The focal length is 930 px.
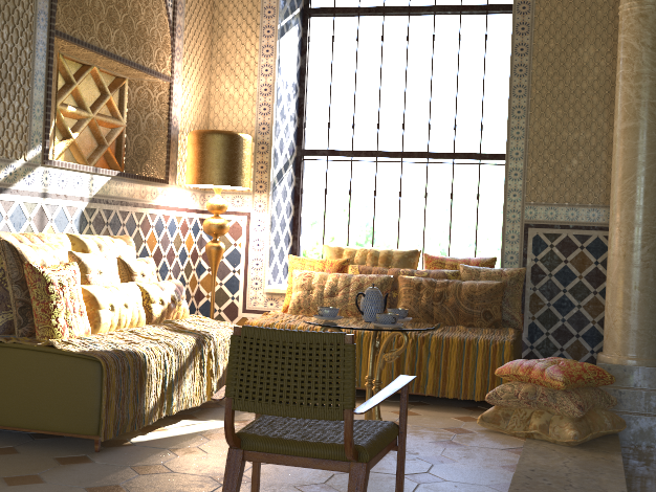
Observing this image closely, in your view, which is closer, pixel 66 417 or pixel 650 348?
pixel 66 417

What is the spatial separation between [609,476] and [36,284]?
4510 mm

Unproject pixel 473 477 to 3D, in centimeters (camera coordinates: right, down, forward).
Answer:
(103, 165, 659)

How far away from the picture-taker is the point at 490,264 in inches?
410

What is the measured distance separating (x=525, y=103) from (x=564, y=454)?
14.6ft

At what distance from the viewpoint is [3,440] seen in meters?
7.11

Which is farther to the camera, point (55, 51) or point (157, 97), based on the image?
point (157, 97)

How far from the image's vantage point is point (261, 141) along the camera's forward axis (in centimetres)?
1132

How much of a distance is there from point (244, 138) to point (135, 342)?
3.60 m

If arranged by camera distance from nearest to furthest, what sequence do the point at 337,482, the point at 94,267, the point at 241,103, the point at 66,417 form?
1. the point at 337,482
2. the point at 66,417
3. the point at 94,267
4. the point at 241,103

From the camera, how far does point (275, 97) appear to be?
1129 centimetres

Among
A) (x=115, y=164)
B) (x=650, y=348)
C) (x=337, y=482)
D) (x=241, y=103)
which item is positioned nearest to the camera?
(x=337, y=482)

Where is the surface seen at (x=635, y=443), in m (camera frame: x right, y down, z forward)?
(2.96, 1.90, 8.89)

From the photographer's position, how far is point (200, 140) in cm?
1032

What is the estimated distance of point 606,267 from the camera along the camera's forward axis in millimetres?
10207

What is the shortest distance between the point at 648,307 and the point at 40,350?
19.1 ft

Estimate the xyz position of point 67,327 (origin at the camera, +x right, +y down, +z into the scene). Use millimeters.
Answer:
(-1997, 623, 7162)

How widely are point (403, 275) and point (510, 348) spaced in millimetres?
1609

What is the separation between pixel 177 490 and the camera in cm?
593

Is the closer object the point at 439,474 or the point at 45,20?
the point at 439,474

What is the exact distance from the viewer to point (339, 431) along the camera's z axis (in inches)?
190

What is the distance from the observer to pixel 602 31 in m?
10.2

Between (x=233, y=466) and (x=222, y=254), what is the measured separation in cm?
608
